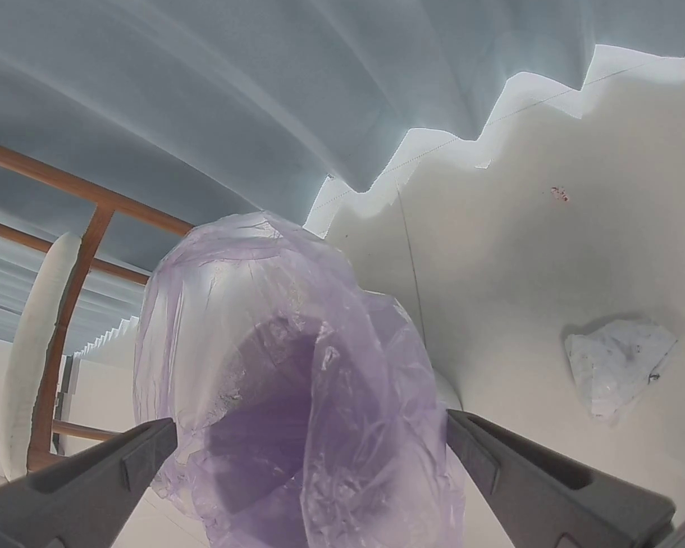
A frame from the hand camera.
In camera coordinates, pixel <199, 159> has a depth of 0.443 metres.
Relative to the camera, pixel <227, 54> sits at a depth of 0.291 metres.
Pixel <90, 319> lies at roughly 1.174 metres from the camera.
